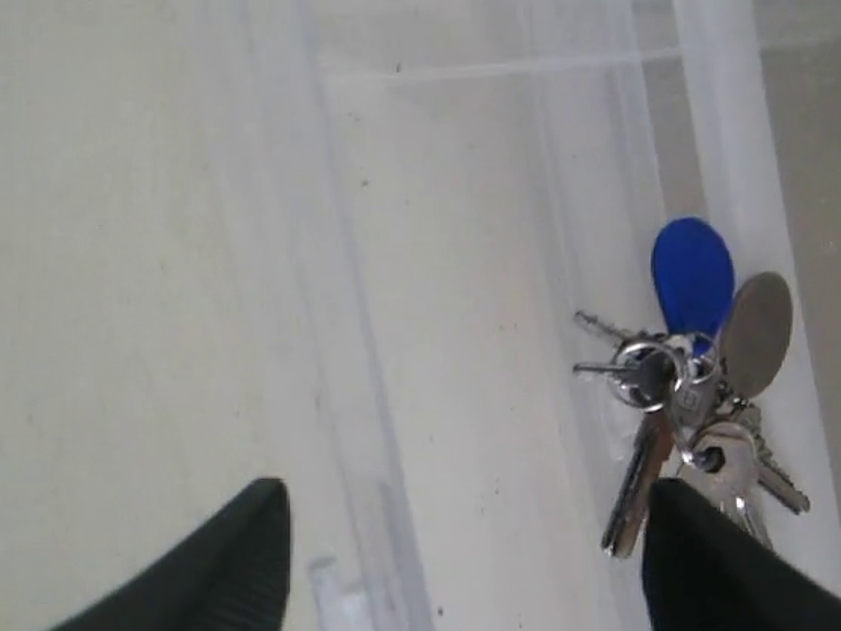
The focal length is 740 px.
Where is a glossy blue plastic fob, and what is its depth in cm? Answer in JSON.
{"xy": [693, 272], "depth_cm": 21.7}
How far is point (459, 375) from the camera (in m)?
0.28
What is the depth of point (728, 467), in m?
0.22
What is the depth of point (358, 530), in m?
0.26
